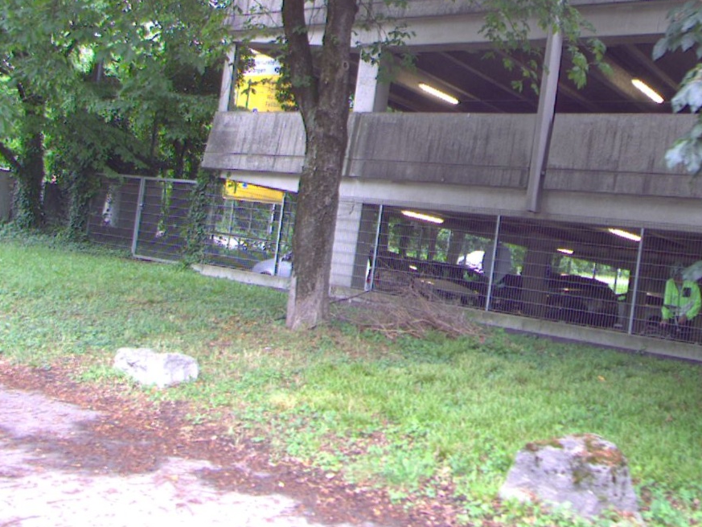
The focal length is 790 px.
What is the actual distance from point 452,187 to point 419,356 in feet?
19.0

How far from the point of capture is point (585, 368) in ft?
26.9

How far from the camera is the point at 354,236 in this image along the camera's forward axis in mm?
15033

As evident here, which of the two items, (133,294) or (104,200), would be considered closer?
(133,294)

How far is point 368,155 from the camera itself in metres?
14.7

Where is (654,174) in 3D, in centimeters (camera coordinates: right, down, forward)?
(442, -125, 1105)

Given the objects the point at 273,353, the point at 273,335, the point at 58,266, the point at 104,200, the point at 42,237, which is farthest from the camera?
the point at 104,200

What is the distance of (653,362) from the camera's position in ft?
31.6

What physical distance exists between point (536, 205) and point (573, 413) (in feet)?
22.3

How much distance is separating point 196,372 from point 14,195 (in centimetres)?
1635

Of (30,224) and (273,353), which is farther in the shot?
(30,224)

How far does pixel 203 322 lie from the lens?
9726 mm

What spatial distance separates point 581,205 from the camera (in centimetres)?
1199

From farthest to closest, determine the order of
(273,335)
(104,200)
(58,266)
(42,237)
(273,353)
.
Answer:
(104,200)
(42,237)
(58,266)
(273,335)
(273,353)

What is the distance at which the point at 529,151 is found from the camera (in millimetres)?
12505

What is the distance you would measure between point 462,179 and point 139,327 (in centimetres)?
619

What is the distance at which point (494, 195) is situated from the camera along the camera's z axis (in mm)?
13057

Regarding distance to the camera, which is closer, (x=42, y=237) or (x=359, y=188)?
(x=359, y=188)

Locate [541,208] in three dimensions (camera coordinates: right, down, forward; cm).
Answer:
(306, -85, 1242)

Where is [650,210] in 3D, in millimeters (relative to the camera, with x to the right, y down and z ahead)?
(4426, -763, 11227)

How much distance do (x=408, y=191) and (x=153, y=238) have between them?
41.3 ft

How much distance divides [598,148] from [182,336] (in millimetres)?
6677

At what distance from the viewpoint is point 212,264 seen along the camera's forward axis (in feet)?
58.4
